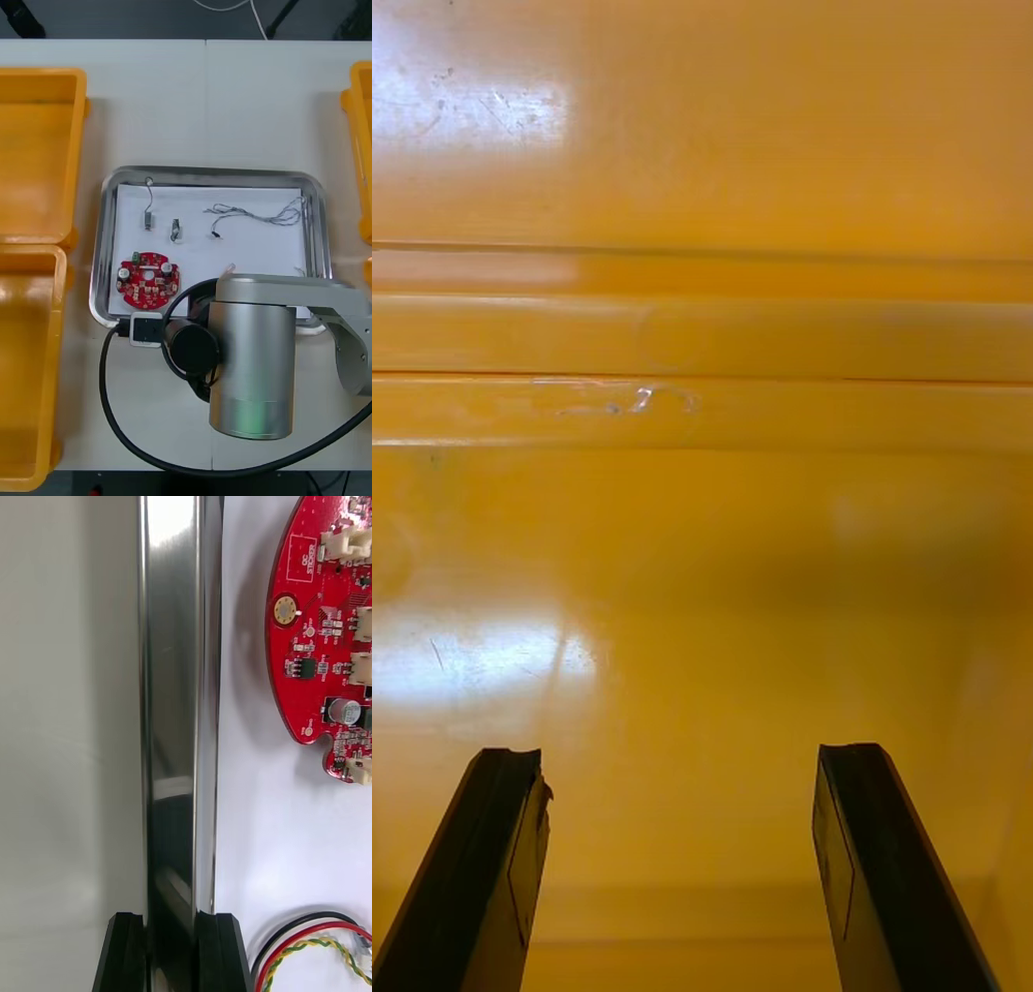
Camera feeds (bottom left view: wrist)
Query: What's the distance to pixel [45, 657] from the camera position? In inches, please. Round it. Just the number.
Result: 4
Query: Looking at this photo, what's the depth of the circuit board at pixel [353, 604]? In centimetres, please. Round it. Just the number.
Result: 12
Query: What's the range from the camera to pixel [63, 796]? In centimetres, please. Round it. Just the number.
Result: 12
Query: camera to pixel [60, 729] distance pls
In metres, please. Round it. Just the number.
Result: 0.12
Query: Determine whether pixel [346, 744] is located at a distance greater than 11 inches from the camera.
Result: No
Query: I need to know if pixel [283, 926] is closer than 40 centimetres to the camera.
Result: Yes
